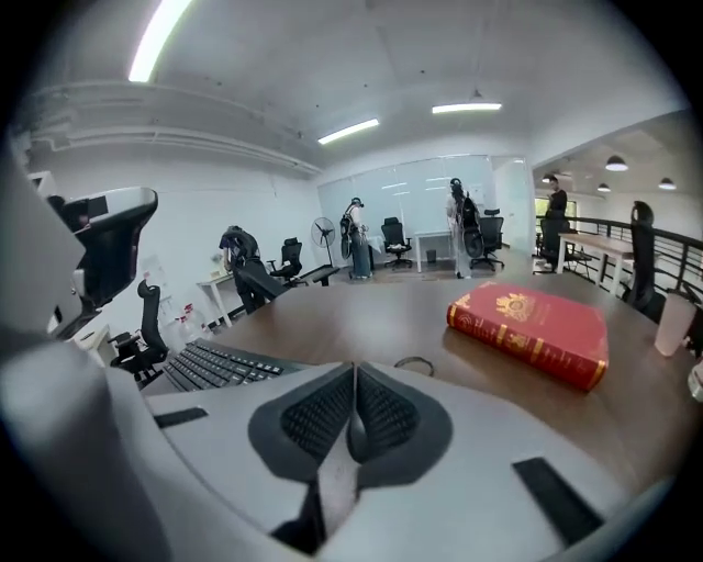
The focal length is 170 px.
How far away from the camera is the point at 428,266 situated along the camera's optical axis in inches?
131.00

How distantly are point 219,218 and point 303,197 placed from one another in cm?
231.6

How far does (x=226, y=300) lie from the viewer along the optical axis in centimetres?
229.8

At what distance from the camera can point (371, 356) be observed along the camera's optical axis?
264 millimetres

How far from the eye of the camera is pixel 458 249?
2.274 meters

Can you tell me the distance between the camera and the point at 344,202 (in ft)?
13.404

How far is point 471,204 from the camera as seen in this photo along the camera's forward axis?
1970mm

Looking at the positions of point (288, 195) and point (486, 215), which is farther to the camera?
point (288, 195)

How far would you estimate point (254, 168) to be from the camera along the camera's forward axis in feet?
8.828

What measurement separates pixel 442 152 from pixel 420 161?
537 millimetres

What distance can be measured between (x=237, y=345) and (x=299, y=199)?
14.119 feet

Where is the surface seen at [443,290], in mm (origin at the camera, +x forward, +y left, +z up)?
(431, -246, -24)

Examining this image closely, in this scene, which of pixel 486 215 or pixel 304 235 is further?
pixel 304 235

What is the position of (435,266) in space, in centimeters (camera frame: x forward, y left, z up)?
(323.9, -167.2, 32.1)

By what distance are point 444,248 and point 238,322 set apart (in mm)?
3886

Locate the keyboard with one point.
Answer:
(213, 369)

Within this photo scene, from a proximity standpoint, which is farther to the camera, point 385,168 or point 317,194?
point 317,194

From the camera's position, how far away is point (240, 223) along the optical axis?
253.9cm
